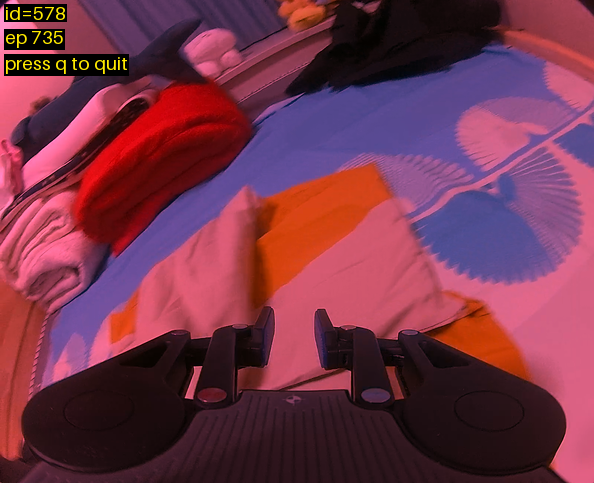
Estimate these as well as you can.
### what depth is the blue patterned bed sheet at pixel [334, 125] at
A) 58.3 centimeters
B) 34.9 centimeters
A

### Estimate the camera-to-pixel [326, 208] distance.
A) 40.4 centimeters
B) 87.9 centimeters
A

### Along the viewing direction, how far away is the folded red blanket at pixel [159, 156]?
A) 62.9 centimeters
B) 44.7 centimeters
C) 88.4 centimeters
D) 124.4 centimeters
A

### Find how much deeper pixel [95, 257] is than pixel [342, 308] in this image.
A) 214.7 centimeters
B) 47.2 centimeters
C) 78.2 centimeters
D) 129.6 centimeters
B

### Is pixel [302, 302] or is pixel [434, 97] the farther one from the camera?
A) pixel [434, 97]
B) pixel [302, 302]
A

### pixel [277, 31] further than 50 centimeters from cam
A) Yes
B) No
A

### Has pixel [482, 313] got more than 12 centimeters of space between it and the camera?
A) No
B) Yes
B

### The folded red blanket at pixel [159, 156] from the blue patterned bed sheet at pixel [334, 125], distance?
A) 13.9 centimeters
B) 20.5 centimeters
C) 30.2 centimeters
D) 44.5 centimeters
D

